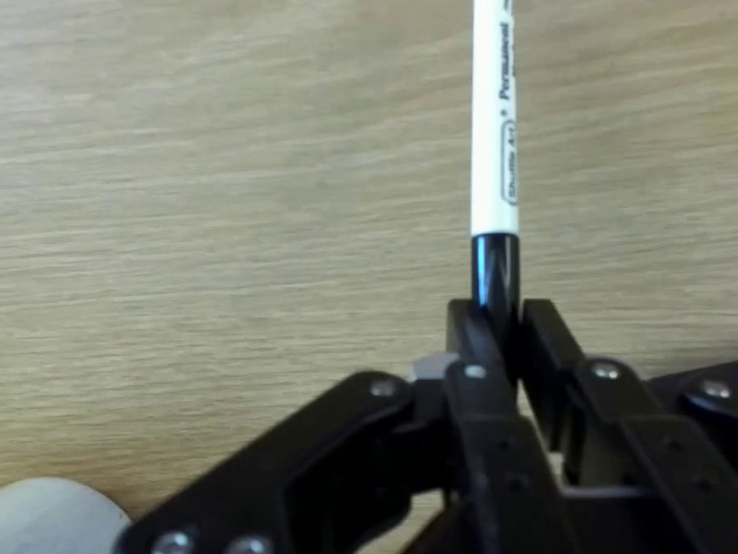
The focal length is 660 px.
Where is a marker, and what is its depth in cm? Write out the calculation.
Pixel: (493, 21)
Edges: (471, 144), (515, 143)
Size in the image = sqrt((515 - 471)^2 + (144 - 143)^2) = 44 px
True size: about 1.1 cm
Distance from the camera = focal length * true size / size in the image = 660 * 1.1 / 44 = 16.5 cm
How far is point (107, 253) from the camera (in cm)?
23.6
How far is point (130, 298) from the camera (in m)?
0.238
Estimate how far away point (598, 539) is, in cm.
8.6
